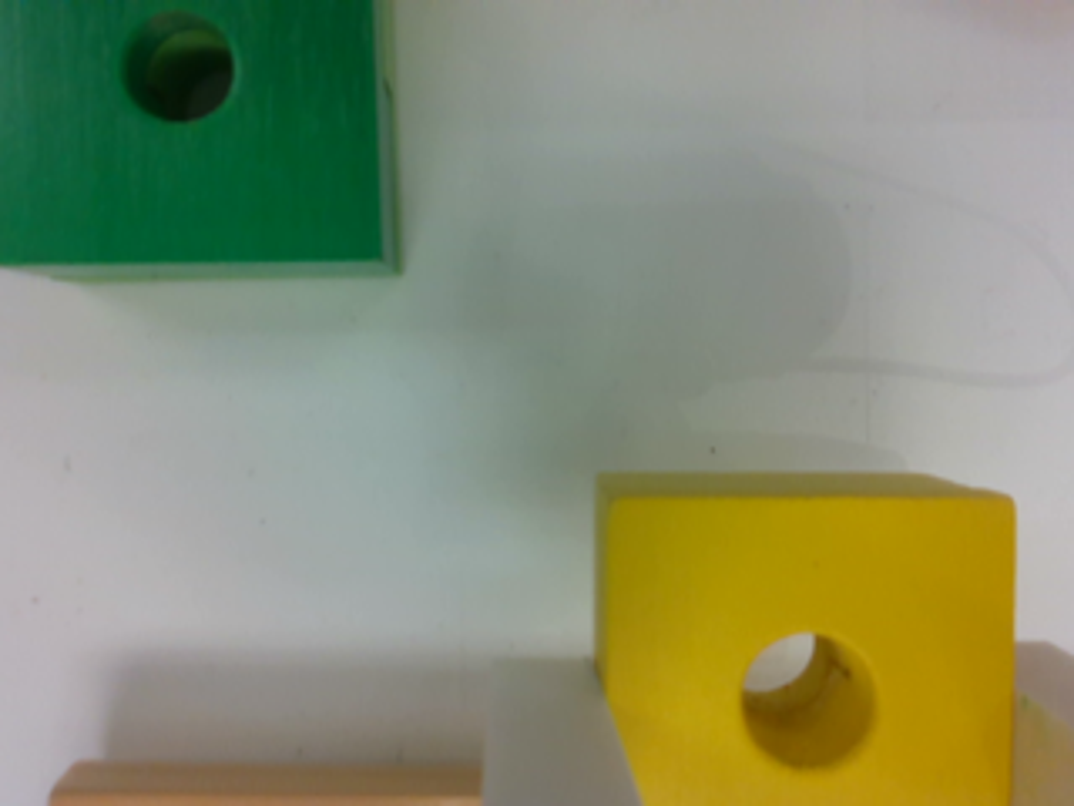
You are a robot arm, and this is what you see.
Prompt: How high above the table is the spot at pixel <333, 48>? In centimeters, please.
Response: 2.9

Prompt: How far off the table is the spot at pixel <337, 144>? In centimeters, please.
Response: 2.8

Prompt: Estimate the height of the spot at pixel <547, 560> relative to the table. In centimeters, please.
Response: 0.0

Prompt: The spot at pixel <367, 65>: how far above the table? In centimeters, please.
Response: 2.8

